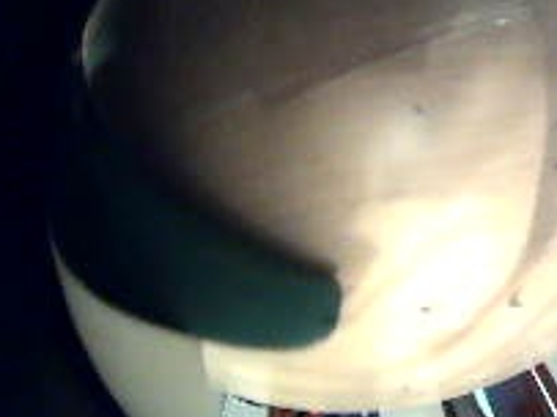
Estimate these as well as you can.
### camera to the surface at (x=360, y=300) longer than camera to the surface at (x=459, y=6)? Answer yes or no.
yes

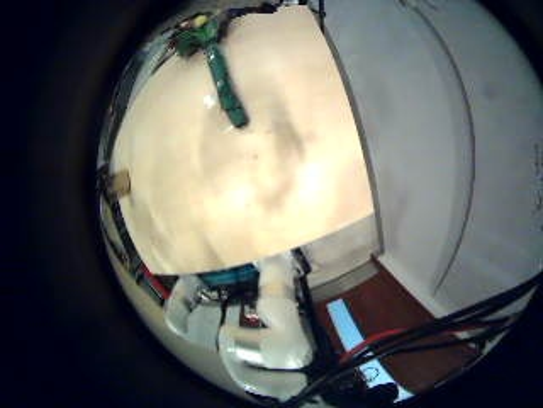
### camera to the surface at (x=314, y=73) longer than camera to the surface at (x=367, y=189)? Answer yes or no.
no

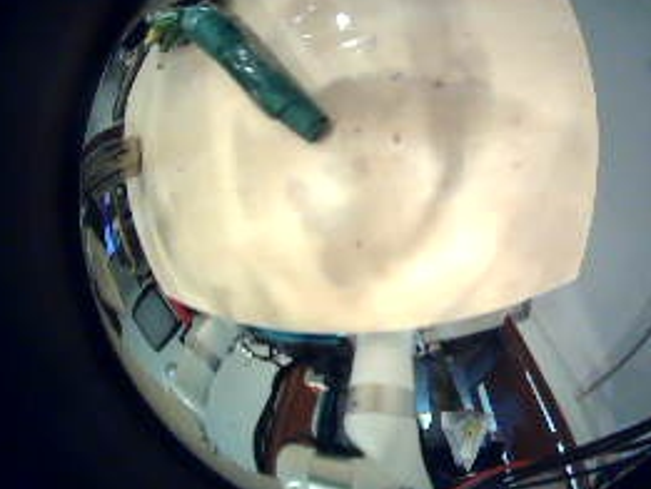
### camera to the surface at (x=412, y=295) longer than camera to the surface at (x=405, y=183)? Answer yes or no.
yes

